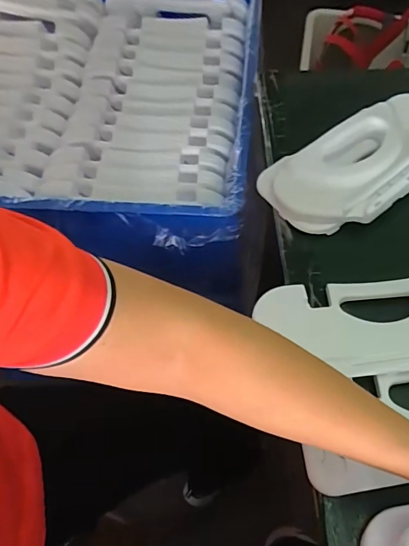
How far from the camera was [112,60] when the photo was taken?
0.846 m

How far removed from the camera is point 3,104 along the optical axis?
824mm

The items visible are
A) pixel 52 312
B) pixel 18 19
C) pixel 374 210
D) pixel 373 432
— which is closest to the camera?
pixel 52 312

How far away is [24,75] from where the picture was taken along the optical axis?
0.870m

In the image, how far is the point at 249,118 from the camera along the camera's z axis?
695 mm

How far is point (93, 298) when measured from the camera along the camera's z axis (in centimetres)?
24.1

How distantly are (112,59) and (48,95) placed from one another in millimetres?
122

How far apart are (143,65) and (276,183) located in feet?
1.337

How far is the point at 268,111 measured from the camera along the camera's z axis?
65.6cm

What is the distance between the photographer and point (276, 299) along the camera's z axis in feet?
1.485

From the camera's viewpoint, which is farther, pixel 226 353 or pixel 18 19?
pixel 18 19

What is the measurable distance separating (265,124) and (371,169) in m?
0.194

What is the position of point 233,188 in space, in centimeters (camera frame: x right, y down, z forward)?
(5.0, -10.6, 62.1)

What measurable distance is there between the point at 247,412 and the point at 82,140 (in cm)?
57.6

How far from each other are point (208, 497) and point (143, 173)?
780 millimetres

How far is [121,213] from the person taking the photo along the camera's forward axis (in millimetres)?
613

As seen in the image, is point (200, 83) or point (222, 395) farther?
point (200, 83)

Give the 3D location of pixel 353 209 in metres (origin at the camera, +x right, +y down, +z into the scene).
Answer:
(0.181, -0.069, 0.494)

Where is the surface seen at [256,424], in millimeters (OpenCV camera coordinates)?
(40, 113, 292)

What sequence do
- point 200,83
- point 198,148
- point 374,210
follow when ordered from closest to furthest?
1. point 374,210
2. point 198,148
3. point 200,83

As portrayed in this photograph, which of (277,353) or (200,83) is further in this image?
(200,83)

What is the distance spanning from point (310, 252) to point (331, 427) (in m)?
0.287

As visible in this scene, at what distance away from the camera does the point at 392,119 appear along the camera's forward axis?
1.854 ft
